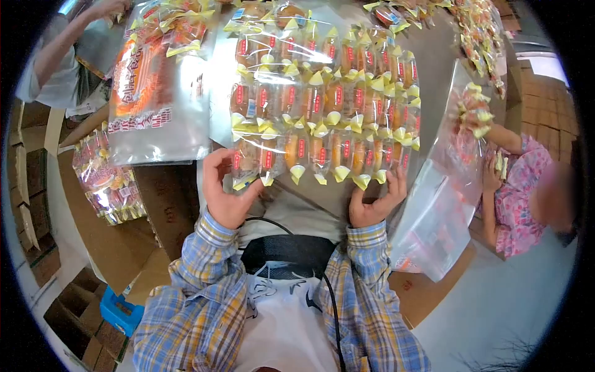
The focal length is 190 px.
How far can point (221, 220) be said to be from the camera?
287 mm

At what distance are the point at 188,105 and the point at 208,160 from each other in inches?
4.70

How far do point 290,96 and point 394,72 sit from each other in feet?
0.67

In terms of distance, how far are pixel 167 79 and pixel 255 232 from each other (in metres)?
0.38

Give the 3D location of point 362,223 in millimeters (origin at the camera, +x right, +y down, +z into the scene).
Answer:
(134, 76, 351)

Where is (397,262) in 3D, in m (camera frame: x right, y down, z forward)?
(0.283, 0.211, 0.431)

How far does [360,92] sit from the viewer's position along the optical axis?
25.7cm

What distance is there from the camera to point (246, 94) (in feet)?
0.79

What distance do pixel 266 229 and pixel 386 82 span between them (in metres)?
0.40

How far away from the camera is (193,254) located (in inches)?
11.77

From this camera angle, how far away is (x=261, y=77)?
0.24 m

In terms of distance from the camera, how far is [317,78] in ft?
0.82

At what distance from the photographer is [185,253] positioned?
1.011 ft

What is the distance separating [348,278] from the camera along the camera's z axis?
0.34 m

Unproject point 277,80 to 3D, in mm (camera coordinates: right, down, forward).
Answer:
(-23, -145, 239)

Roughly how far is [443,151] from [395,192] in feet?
0.90

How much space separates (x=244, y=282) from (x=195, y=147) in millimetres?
251

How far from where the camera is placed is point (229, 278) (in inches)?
11.90
